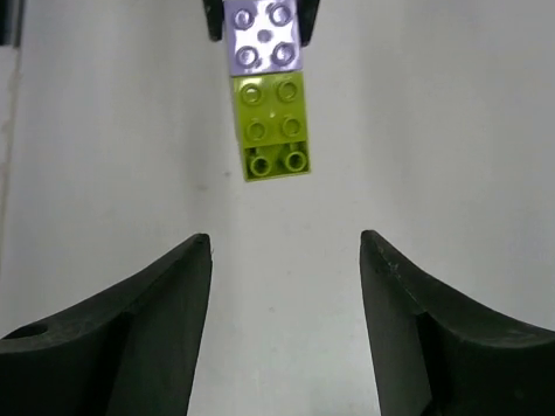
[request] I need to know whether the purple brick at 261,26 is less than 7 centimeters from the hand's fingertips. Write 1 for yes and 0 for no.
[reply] 0
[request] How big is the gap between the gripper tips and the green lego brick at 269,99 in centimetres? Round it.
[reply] approximately 8 centimeters
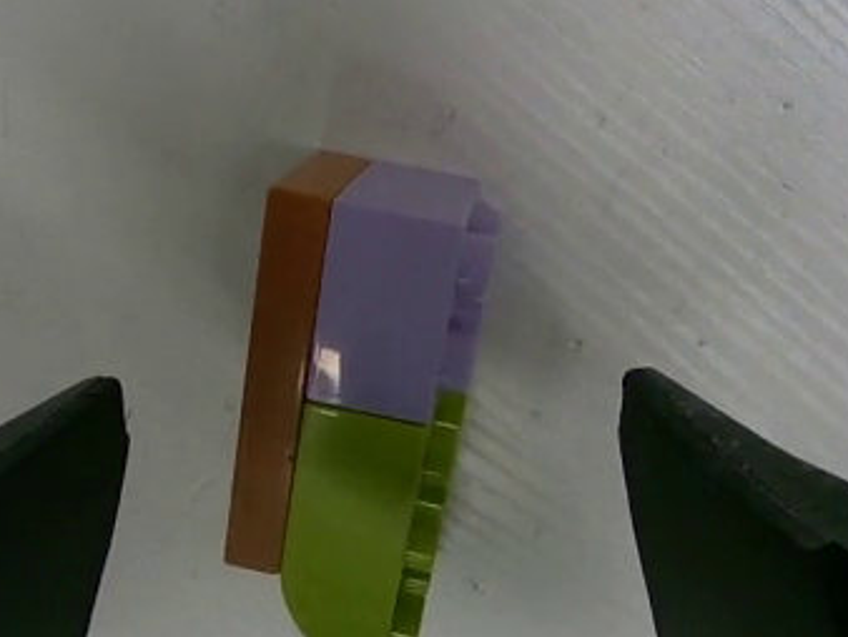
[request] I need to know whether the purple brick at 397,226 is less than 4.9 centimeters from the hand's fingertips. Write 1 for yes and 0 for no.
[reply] 1
